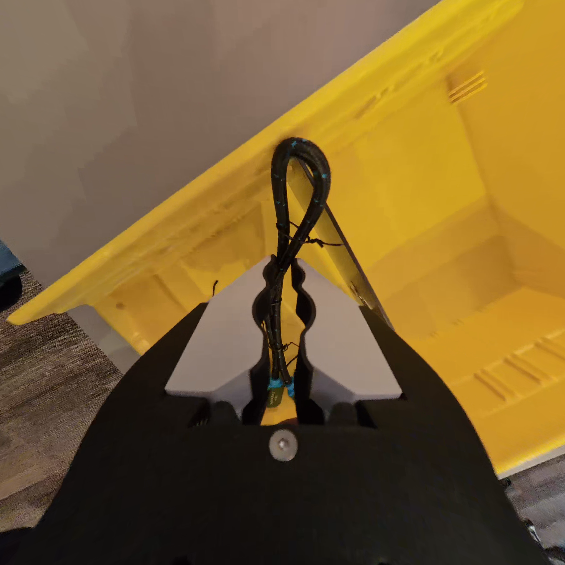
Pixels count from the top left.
- pixel (x=499, y=151) depth from viewpoint: 16 centimeters
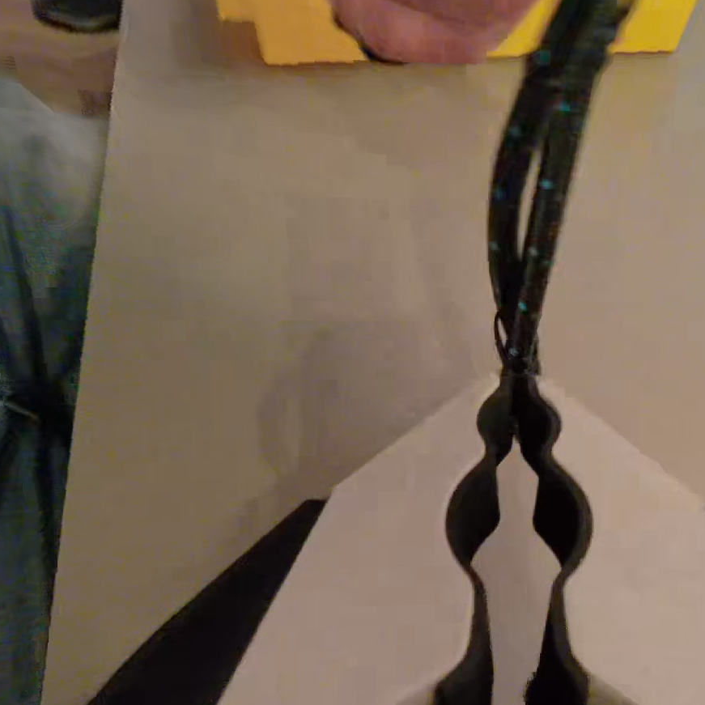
- pixel (x=420, y=117) depth from viewpoint: 39 centimeters
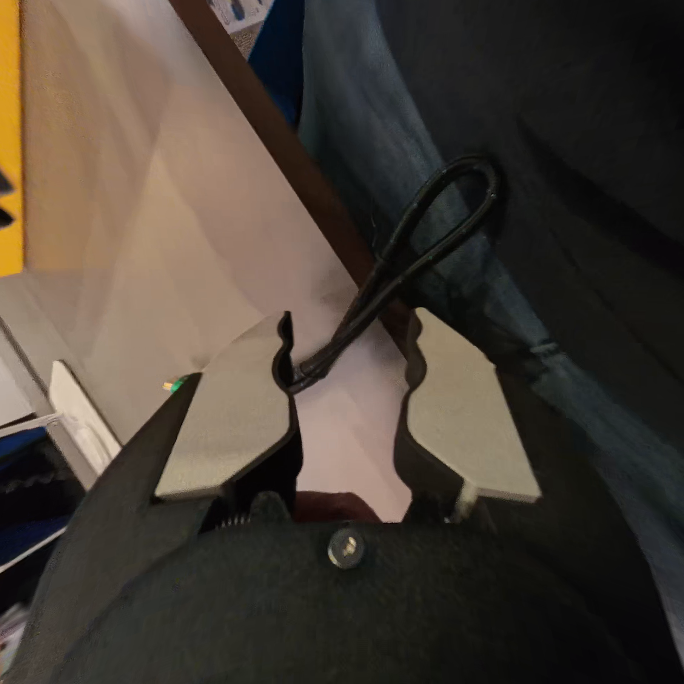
- pixel (x=191, y=292) depth from viewpoint: 20 centimeters
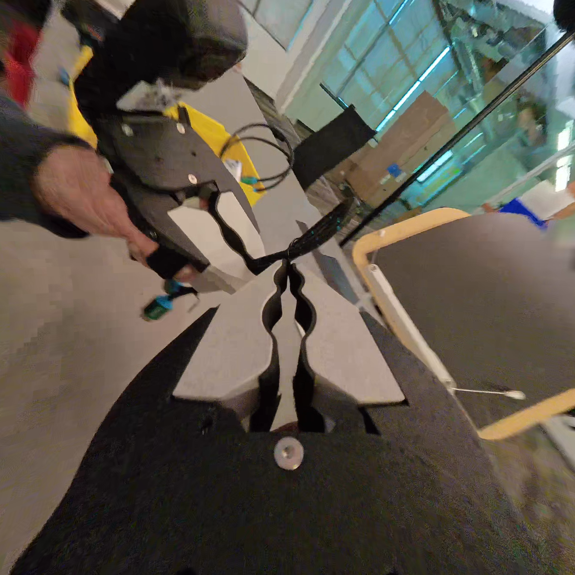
- pixel (x=153, y=178) depth from viewpoint: 15 centimeters
